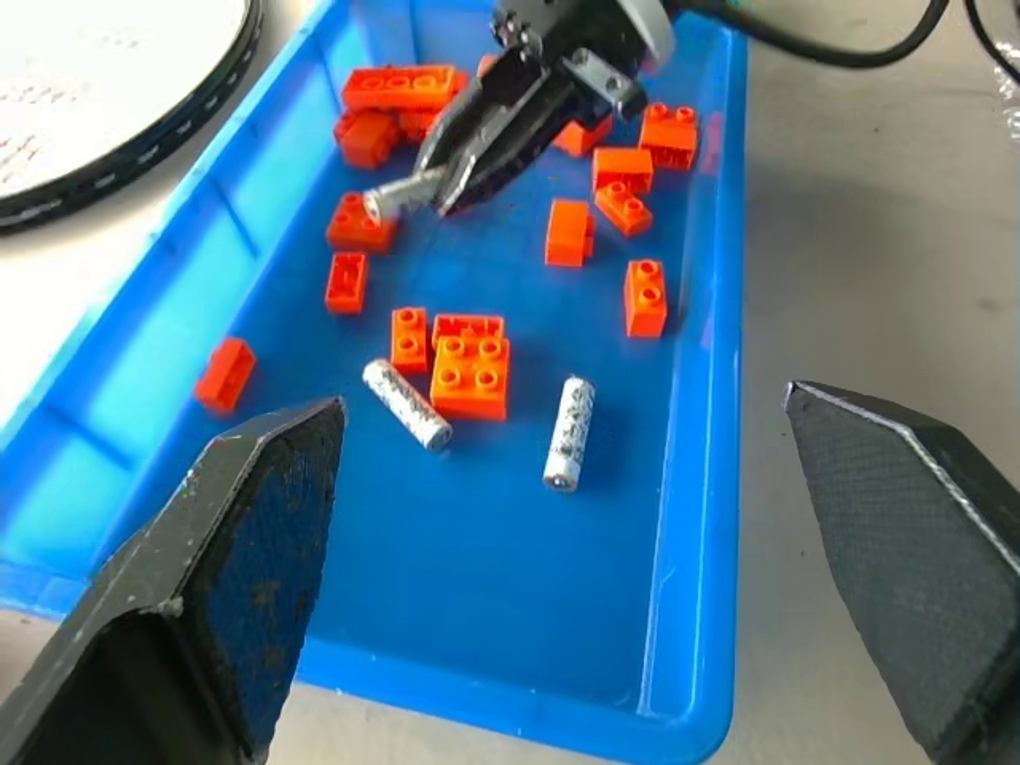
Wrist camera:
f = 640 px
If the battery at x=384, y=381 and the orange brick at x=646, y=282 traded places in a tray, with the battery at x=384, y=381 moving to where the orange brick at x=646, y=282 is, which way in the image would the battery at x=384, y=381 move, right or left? right
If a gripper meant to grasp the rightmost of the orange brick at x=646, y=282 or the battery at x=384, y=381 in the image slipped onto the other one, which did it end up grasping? the battery
